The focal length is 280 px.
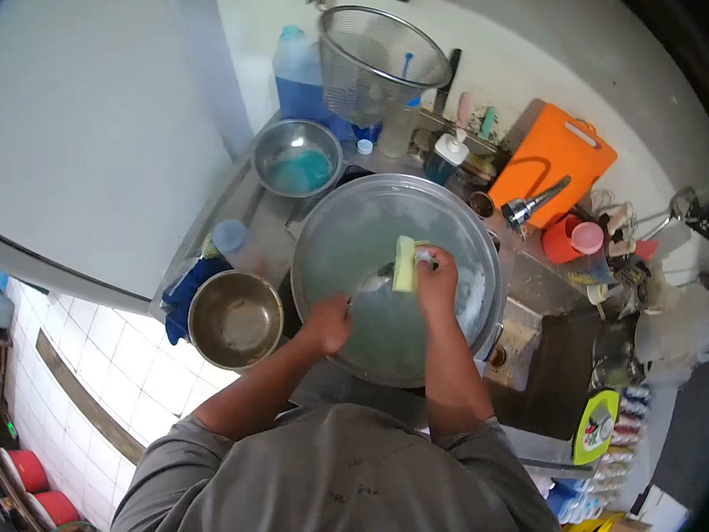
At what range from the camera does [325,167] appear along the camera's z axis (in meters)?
0.659

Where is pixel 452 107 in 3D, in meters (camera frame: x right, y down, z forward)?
(0.248, -0.390, 0.584)

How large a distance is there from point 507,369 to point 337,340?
0.816 metres

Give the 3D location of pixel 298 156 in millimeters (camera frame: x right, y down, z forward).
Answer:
(-138, -277, 663)

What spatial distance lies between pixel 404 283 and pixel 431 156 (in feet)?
1.258

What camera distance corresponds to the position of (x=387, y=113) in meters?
0.623

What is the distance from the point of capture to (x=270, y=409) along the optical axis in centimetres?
33.6

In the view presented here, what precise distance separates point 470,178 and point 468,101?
21.7 cm

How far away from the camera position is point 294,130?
59.9 centimetres

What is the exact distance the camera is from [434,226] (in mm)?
681

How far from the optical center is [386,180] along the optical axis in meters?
0.655

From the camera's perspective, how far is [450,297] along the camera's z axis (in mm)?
455

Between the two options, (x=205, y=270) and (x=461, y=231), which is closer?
(x=205, y=270)

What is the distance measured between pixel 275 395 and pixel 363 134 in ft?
2.138

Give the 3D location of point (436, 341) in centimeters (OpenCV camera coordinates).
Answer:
(13.3, 12.2, 43.1)

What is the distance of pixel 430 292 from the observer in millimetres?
455

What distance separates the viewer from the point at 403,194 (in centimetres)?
67.5

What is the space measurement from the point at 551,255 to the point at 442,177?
0.396 metres

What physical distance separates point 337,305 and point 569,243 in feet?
2.058
